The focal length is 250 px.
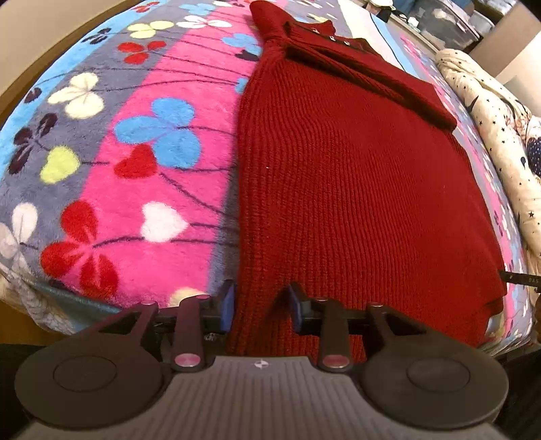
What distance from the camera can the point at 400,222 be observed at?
0.222 meters

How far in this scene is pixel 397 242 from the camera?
20.8 centimetres

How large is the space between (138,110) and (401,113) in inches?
14.84

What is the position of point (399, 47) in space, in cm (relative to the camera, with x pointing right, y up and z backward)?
(58.3, 76.2, -75.4)

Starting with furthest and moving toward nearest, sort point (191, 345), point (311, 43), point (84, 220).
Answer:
point (311, 43)
point (84, 220)
point (191, 345)

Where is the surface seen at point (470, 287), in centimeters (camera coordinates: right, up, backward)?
(25.2, -7.4, -22.1)

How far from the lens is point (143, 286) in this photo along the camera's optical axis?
5.49 inches

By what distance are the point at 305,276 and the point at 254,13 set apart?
0.410 metres

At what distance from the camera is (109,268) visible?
13.5 cm

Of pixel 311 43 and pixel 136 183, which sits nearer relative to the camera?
pixel 136 183

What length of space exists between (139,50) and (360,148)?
275mm

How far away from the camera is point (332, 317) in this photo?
87 mm

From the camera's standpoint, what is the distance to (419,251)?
0.212 metres

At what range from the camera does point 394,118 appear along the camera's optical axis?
31.3 cm

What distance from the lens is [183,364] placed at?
2.25 inches

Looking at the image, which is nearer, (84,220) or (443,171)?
(84,220)

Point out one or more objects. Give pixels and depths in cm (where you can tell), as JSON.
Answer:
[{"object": "cream star-print quilt", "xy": [490, 112]}, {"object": "dark red rib-knit sweater", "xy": [355, 176], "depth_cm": 22.3}]

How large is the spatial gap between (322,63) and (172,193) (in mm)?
279
